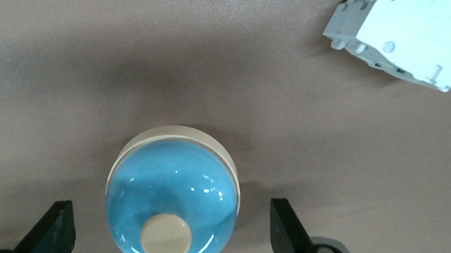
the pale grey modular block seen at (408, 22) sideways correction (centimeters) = 8 to the right
